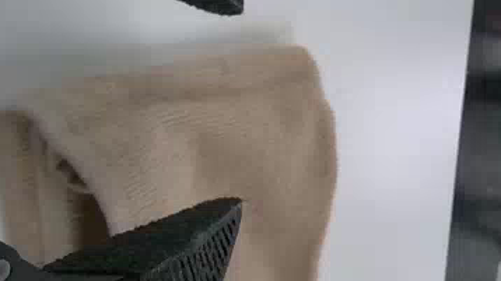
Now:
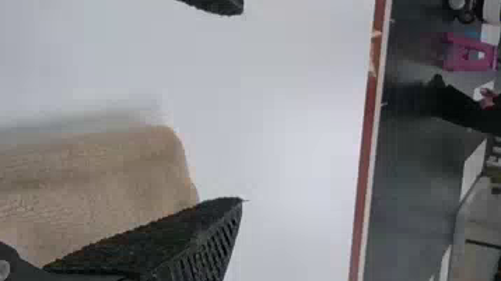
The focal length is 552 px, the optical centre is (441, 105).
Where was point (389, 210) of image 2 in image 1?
[469, 179]
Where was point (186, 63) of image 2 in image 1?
[306, 0]
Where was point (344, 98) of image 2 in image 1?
[447, 50]
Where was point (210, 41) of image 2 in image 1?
out of view
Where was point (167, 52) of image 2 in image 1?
out of view
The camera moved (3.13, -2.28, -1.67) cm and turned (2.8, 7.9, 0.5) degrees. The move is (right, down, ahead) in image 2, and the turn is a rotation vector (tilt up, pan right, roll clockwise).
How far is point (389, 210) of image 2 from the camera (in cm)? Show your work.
In image 1: (469, 179)
Lens distortion: small
Without the rotation = (469, 179) rotated by (-2.8, -7.9, -0.5) degrees = (393, 207)
Disparity in x = 393 − 389 = 4 px, too small to triangulate
Depth by eye ≈ 398.4 cm
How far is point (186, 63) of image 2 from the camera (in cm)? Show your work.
In image 1: (306, 0)
Lens distortion: small
Without the rotation = (306, 0) rotated by (-2.8, -7.9, -0.5) degrees = (223, 25)
Disparity in y = 25 − 63 = -38 px
Pixels from centre = 25 − 105 = -80 px
Depth = (focal length × move down − pixels from centre × move ahead) / disparity = (552 × (-2.28) − (-80) × (-1.67)) / (-38) = (-1258.56 − 133.6) / (-38) = -1392.16 / (-38) = 36.6 cm
